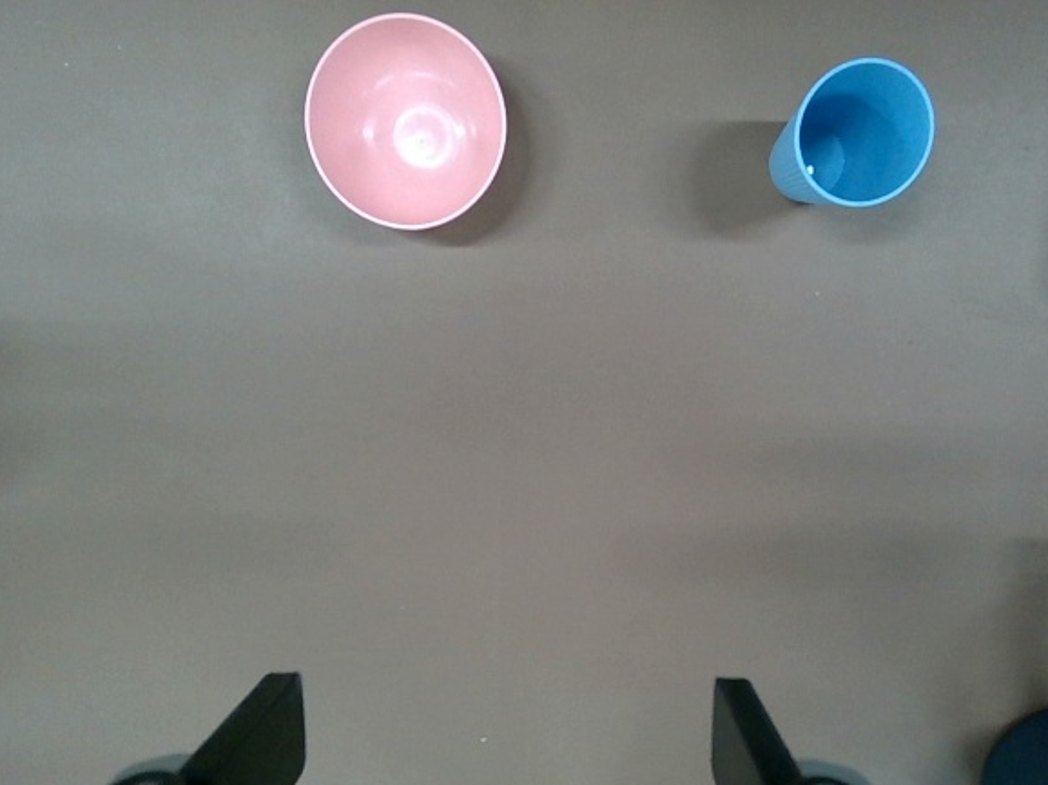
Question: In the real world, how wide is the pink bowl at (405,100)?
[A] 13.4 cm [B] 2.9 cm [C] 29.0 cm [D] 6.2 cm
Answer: A

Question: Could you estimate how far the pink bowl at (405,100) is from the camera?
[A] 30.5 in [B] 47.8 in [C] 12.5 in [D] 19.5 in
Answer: D

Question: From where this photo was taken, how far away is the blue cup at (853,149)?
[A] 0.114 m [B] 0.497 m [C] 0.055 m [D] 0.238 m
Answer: B

